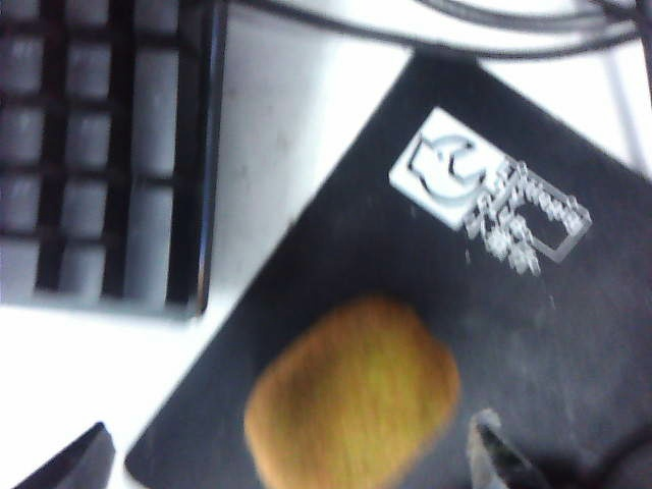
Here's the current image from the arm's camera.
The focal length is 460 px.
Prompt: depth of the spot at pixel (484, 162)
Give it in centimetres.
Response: I'd estimate 18.9 cm.

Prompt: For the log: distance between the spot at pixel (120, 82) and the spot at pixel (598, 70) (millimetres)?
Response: I get 181 mm.

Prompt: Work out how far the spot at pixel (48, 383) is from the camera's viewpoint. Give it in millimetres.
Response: Depth: 187 mm.

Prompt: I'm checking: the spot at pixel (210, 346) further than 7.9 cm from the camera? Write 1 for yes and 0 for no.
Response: 1

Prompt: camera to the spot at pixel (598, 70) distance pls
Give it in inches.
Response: It's roughly 7.5 in from the lens.

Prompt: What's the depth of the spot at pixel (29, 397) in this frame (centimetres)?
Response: Somewhere near 18.7 cm.

